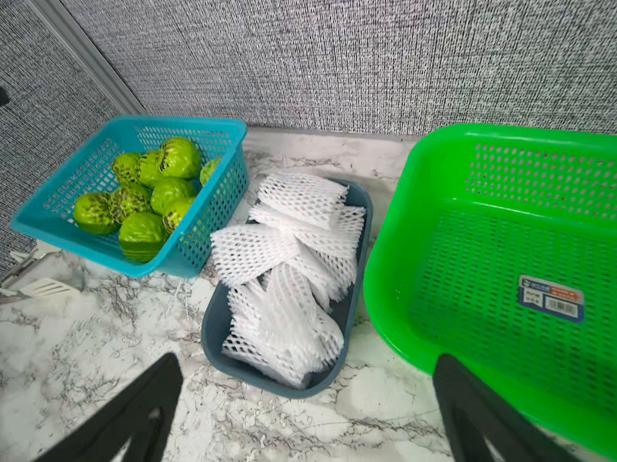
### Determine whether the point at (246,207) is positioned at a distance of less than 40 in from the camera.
yes

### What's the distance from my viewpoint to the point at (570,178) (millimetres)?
Somewhere near 282 mm.

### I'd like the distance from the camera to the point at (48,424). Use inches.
Its depth is about 13.8 in.

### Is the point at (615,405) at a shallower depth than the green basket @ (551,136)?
yes

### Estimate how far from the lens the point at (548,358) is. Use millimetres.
I'd say 255 mm.

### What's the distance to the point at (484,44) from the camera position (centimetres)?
It's about 31.0 cm away.

